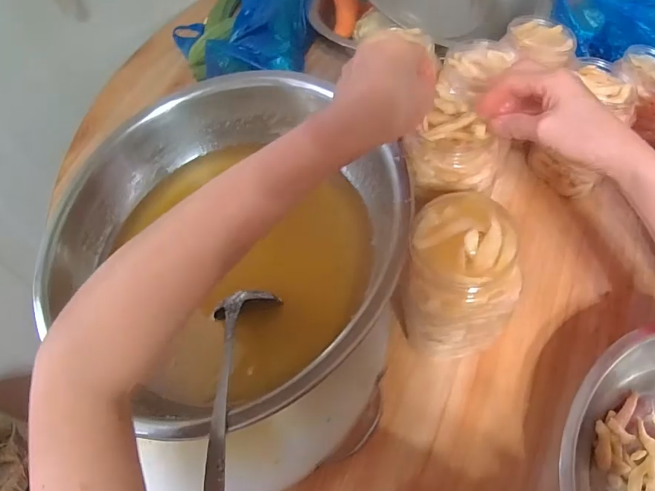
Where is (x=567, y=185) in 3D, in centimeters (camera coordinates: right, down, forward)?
(28.7, -8.2, 50.4)

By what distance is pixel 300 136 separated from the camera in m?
0.282

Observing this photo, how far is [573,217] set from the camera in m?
0.505

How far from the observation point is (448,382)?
43.2 centimetres

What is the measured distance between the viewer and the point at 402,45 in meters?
0.318

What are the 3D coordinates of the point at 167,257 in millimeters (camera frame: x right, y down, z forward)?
(-90, 4, 245)

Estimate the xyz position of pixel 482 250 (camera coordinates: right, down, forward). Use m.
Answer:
(0.114, 0.003, 0.326)

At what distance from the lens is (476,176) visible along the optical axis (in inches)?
15.99

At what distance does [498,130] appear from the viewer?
355 millimetres

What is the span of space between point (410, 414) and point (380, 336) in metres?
0.083

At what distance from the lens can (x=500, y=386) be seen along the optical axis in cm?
41.9

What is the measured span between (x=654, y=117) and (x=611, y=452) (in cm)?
40.3

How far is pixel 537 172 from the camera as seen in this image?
0.536 m

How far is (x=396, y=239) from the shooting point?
1.163 feet

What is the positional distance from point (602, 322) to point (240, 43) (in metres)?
0.612

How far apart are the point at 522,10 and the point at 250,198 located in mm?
567
